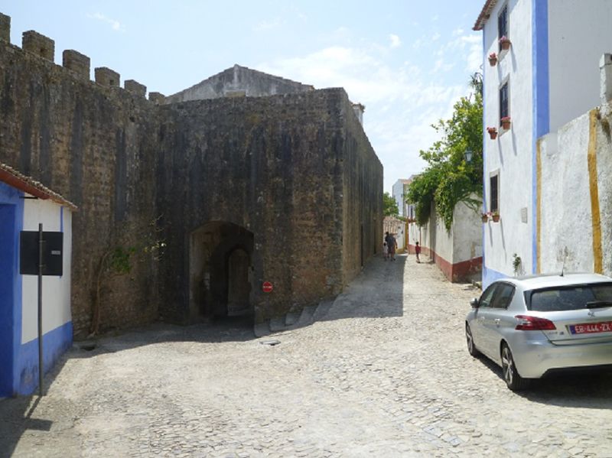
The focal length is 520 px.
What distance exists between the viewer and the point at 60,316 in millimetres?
10336

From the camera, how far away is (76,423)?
20.1 ft

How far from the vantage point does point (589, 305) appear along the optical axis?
596cm

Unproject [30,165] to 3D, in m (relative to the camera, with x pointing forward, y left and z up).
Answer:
(11.33, 5.95, 1.37)

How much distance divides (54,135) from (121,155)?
254 centimetres

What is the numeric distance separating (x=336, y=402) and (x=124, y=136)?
10721 mm

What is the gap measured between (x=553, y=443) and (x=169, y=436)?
3.81m

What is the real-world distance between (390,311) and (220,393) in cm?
634

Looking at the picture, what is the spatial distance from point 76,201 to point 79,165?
2.94ft

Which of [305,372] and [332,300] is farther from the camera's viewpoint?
[332,300]

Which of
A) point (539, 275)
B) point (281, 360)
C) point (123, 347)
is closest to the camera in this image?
point (539, 275)

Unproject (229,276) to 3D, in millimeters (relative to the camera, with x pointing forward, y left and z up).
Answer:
(20703, 3040, -1875)

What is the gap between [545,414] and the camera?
5449 millimetres

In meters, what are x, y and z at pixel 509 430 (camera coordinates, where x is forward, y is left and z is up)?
(5.09, -1.98, -1.96)

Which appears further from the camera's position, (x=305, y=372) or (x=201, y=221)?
(x=201, y=221)

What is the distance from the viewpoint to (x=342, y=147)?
1461 cm

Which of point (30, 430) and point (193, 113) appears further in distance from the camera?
point (193, 113)

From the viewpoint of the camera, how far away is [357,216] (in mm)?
18891

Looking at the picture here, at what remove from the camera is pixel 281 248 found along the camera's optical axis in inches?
589

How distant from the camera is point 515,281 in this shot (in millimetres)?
6910

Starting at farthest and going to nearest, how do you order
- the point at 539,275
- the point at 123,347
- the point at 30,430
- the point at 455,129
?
the point at 455,129 > the point at 123,347 > the point at 539,275 > the point at 30,430

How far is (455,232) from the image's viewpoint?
18.5 m

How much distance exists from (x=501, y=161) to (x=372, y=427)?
992cm
